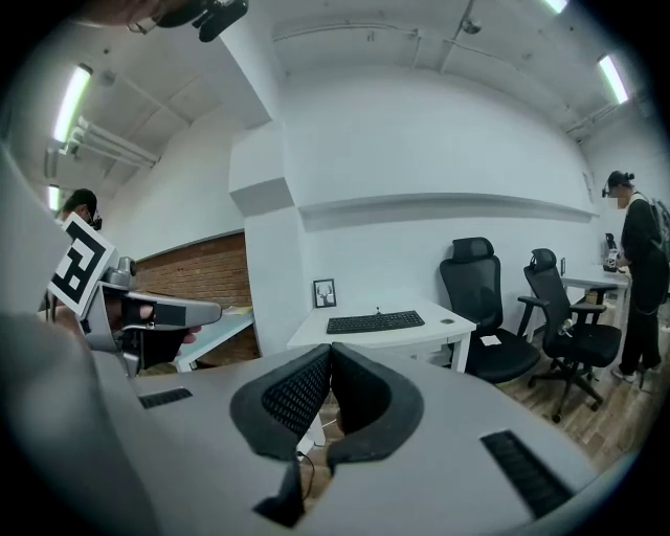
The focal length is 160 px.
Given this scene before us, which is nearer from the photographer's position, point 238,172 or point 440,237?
point 238,172

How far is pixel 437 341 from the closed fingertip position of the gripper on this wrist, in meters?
0.653

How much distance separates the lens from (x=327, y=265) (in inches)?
45.71

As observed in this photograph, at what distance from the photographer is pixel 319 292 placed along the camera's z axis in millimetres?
1128

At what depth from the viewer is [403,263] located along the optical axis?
110.2 cm

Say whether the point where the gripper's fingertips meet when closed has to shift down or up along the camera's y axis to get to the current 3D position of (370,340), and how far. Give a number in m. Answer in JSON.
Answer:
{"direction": "down", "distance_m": 0.247}

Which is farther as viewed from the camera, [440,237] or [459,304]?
[440,237]

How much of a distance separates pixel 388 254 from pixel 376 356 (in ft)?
3.615

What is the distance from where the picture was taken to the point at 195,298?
4.298 feet

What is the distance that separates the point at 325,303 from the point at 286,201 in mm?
744

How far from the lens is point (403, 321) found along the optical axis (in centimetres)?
65.7

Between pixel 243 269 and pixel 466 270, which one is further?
pixel 243 269

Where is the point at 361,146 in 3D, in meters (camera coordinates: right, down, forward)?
(0.198, -0.836, 0.964)

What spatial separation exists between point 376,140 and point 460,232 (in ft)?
3.130

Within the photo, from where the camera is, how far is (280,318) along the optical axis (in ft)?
3.310

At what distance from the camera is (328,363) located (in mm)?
97

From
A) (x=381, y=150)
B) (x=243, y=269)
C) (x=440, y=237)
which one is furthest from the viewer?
(x=243, y=269)

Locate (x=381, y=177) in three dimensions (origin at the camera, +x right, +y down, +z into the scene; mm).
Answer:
(319, -576, 957)

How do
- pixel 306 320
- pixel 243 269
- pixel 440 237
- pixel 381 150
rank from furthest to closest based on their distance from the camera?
pixel 243 269 > pixel 440 237 > pixel 381 150 > pixel 306 320

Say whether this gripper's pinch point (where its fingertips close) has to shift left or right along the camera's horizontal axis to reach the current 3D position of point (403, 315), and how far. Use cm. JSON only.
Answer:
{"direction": "right", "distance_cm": 34.5}

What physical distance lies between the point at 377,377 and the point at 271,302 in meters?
1.069

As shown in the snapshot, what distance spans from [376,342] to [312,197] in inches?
36.31

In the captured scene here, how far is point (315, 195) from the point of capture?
1.002 meters

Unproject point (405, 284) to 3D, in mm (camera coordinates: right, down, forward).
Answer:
(529, 153, 1098)

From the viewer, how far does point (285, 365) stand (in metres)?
0.073

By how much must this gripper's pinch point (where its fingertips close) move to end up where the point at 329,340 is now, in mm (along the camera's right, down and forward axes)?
(-12, 260, 495)

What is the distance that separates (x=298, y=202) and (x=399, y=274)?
2.870 feet
